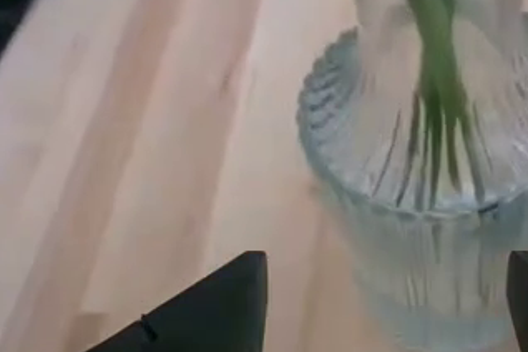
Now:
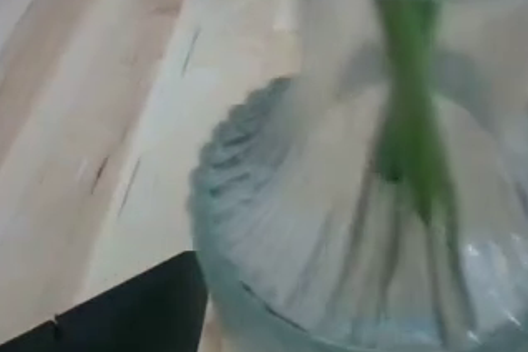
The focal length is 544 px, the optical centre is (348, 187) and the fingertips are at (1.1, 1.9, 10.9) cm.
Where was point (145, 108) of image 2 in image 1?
[255, 27]
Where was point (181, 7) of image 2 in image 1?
out of view
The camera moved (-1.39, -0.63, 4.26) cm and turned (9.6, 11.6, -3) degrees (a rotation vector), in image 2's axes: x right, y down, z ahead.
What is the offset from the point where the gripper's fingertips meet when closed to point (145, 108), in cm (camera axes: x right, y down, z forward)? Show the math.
Same point in image 1: (255, 27)
Lens distortion: small
Corrected for the turn = (255, 27) rotated by (-9.6, -11.6, 3) degrees = (148, 109)
Disparity in x = 148 - 145 = 3 px, too small to triangulate
Depth: about 21.8 cm
Right of the camera = (x - centre x) * depth / focal length = (145 - 348) * 21.8 / 544 = -8.1 cm
Down from the camera = (y - centre y) * depth / focal length = (108 - 187) * 21.8 / 544 = -3.2 cm
From the fingertips = (right, down, depth) - fingertips = (-8.1, -3.2, 21.8) - (1.1, 1.9, 10.9) = (-9.2, -5.1, 10.9) cm
Would the fingertips close on that exact spot? no
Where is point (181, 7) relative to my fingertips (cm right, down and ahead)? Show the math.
Same point in image 1: out of view, so can't triangulate
Depth: about 26.9 cm
Right of the camera = (x - centre x) * depth / focal length = (181 - 348) * 26.9 / 544 = -8.3 cm
Down from the camera = (y - centre y) * depth / focal length = (7 - 187) * 26.9 / 544 = -8.9 cm
From the fingertips = (right, down, depth) - fingertips = (-8.3, -8.9, 26.9) - (1.1, 1.9, 10.9) = (-9.4, -10.8, 16.0) cm
Would the fingertips close on that exact spot? no
